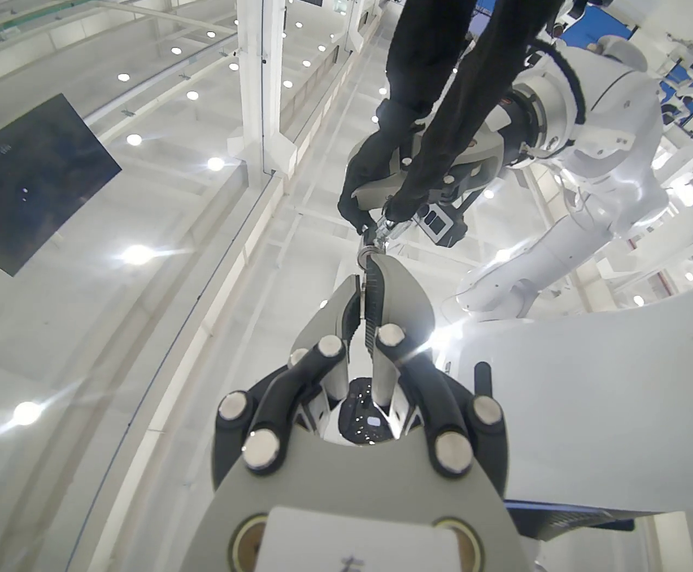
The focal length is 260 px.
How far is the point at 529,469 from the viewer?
281mm

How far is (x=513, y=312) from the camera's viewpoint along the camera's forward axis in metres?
0.512

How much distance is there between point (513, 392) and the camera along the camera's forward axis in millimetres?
326

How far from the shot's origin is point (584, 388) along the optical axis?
0.276m

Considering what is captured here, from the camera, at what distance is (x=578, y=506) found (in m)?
0.251

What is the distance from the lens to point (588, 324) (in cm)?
31.1

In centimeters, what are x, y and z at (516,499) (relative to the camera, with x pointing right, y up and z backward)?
(19.2, -24.1, -28.3)

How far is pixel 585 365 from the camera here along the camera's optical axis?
0.935ft

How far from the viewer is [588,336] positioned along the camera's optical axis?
30.0 centimetres

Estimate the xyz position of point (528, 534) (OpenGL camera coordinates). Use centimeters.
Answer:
(22.4, -30.8, -30.2)

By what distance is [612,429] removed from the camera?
0.245 meters

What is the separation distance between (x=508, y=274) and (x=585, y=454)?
12.67 inches

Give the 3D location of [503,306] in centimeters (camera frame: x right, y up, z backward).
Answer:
(32.1, -4.2, -52.2)
